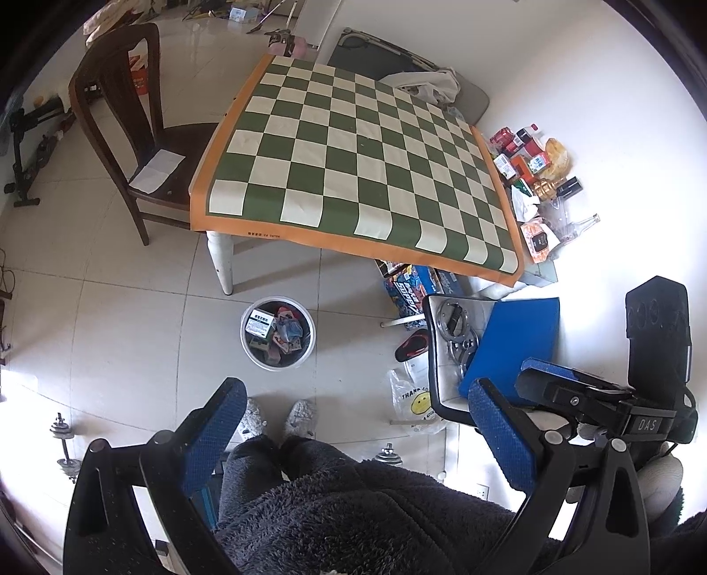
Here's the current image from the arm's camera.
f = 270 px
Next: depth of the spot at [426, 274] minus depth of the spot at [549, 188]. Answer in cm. Roughly 36.4 cm.
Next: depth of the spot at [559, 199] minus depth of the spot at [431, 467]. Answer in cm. Roughly -46.0 cm.
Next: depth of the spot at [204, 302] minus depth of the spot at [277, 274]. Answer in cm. Roughly -16.5 cm.
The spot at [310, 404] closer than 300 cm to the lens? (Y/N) Y.
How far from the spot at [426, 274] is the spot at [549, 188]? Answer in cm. Roughly 63.0 cm.
